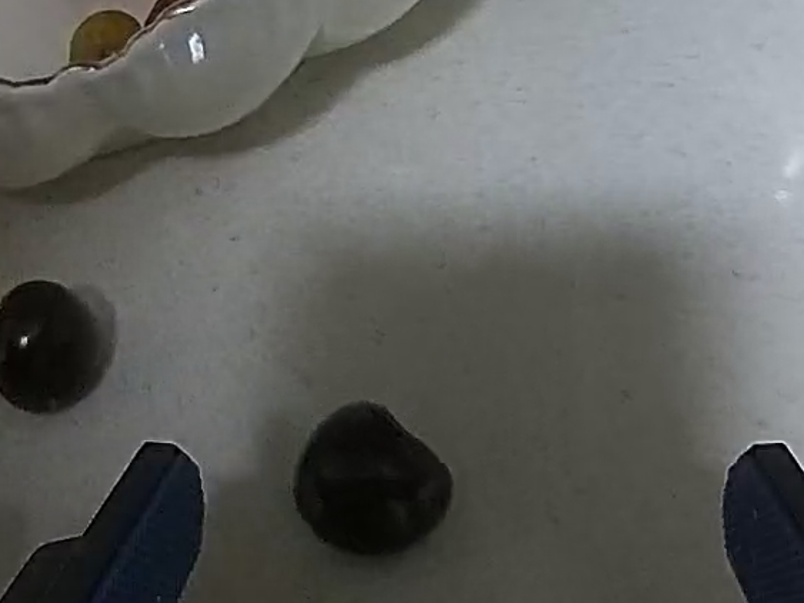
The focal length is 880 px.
How wide is the dark plum at (376,483) from the gripper's point of view (centimetres)?
2.8cm
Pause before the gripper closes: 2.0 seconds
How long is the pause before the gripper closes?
2.0 seconds
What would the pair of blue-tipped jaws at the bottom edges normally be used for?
They are used for gripping and picking up objects.
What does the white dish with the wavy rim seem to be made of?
It looks like glazed ceramic or porcelain.
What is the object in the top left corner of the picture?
A white scalloped bowl
